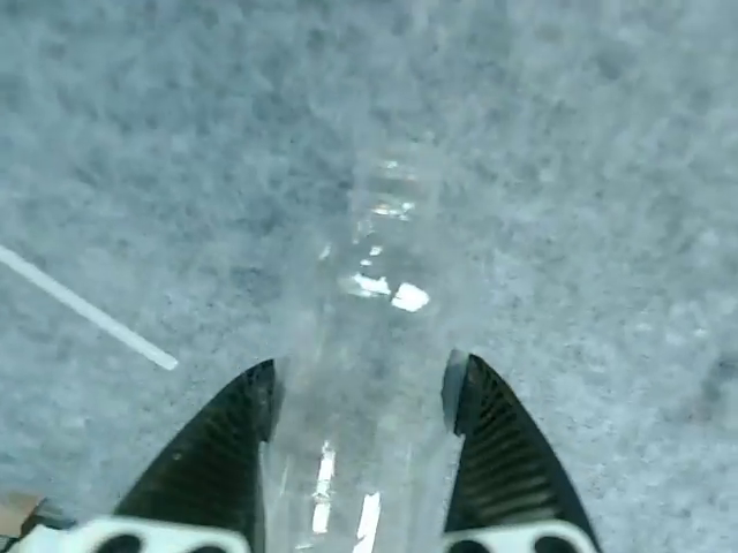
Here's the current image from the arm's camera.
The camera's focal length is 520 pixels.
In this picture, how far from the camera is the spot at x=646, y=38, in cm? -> It's about 10.8 centimetres away.
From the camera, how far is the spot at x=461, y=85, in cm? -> Maybe 11.2 centimetres.
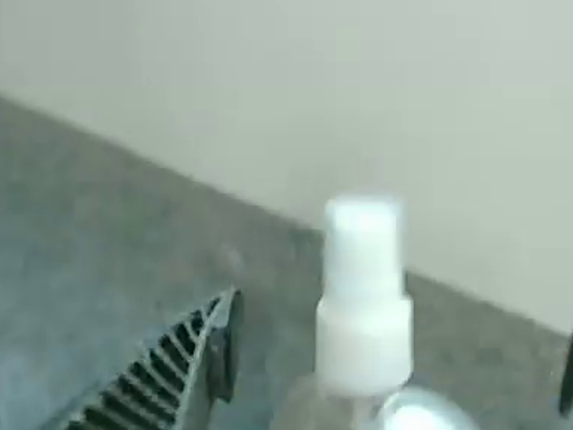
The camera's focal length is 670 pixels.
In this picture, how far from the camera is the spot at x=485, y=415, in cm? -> It's about 30.0 centimetres away.
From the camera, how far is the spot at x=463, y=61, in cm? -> Maybe 30.2 centimetres.
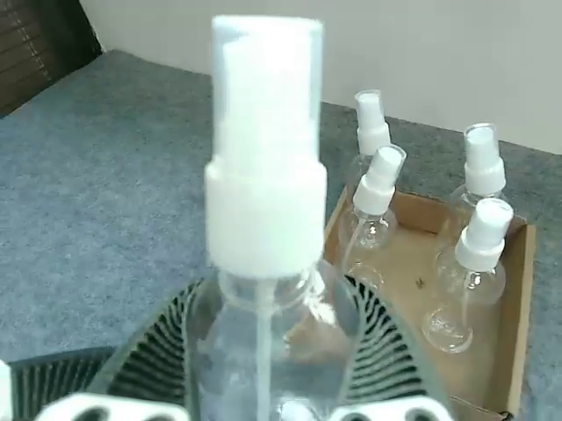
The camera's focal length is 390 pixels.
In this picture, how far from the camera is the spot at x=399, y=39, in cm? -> It's about 41.1 centimetres away.
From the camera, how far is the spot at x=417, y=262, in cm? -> Maybe 34.5 centimetres.
